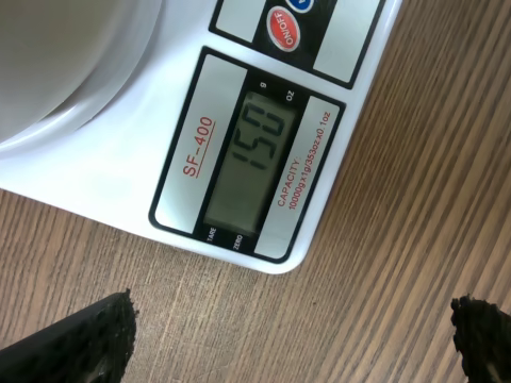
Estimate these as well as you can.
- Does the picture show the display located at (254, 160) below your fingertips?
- No.
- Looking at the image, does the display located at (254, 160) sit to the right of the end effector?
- No.
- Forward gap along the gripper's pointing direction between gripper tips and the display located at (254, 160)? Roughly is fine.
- 5 cm.
